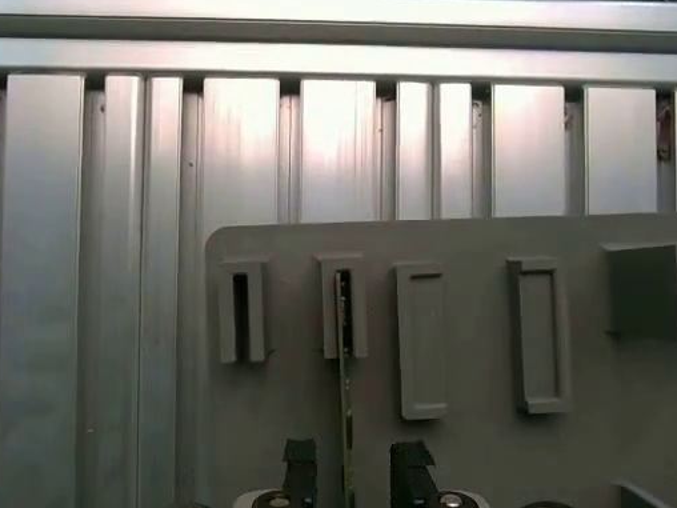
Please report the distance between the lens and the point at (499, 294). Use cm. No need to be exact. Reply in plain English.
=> Maybe 21 cm.
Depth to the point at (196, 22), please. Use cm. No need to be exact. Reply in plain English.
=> Estimated at 22 cm.
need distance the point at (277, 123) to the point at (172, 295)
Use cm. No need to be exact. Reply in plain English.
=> I get 8 cm.
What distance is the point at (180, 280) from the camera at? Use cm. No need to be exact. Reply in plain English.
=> I'd estimate 21 cm.
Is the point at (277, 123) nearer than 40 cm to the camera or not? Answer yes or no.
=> yes
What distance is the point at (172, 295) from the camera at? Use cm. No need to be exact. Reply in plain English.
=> Estimated at 21 cm.
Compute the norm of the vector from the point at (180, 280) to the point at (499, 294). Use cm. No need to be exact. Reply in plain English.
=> They're about 13 cm apart.
